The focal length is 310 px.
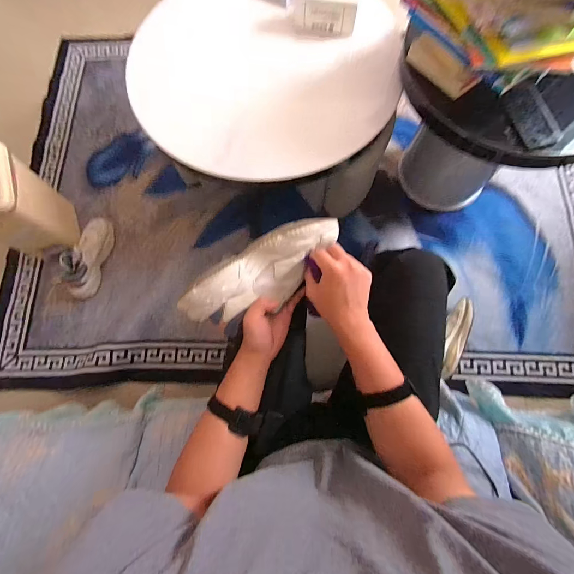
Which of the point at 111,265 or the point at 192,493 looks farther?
the point at 111,265

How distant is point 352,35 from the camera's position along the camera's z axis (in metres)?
0.893

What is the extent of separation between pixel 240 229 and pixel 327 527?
3.206 ft

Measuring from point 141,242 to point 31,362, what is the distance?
55.3cm

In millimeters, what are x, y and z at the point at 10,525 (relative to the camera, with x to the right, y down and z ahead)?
(-476, 411, 527)

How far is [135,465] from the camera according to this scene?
610 mm

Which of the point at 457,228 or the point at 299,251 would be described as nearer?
the point at 299,251

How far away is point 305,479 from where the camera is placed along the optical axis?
1.374ft

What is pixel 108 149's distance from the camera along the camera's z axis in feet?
4.312

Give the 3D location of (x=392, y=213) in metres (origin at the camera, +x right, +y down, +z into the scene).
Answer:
(0.414, -0.291, 1.206)

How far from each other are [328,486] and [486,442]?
0.409m

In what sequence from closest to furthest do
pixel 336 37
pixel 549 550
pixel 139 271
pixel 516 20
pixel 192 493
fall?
pixel 549 550 < pixel 192 493 < pixel 516 20 < pixel 336 37 < pixel 139 271

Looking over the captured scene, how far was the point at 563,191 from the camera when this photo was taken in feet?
3.940

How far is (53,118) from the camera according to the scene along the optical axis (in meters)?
1.370

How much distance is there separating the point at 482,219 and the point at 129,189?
1.394 meters

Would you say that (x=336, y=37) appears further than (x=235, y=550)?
Yes

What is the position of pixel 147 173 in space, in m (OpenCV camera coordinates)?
(-0.573, -0.464, 1.254)

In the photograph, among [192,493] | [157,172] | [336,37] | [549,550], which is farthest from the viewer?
[157,172]

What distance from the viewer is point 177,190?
48.15 inches

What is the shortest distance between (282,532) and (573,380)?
1198 mm

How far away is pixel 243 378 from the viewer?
47.4 centimetres

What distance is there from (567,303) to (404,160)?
0.783m

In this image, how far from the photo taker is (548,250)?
3.756ft
